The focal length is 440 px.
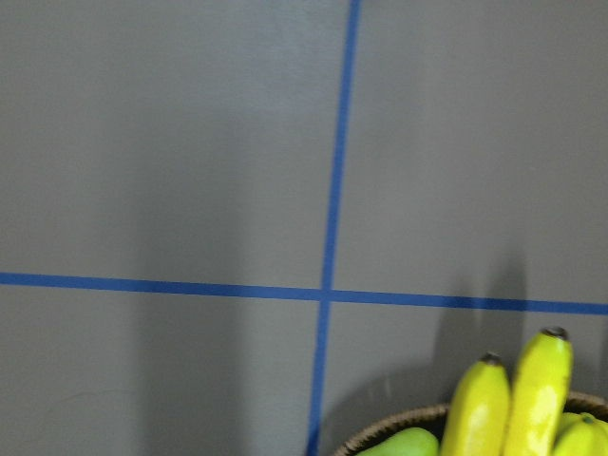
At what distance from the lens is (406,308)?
38.2cm

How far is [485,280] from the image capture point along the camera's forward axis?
0.385 meters

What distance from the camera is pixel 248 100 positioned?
0.383 metres

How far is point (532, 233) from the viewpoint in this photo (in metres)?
0.388

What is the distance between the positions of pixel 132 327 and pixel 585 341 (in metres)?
0.396

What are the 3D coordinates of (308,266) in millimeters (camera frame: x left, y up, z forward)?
(-3, -35, 380)

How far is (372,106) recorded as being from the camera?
0.387 meters

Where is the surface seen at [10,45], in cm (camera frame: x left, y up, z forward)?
(25.4, 15.7, 37.7)

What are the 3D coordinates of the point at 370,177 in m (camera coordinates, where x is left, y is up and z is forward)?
(-0.058, 0.043, 0.385)

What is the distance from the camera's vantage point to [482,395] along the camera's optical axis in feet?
0.971

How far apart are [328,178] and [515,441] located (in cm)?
24.0

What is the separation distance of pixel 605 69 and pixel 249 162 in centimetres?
33.3

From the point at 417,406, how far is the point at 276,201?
8.43 inches

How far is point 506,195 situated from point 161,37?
333 millimetres

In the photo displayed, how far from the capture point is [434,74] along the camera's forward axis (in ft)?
1.278

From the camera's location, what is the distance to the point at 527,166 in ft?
1.280

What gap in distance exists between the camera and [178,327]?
1.228 feet

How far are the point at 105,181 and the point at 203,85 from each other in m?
0.118
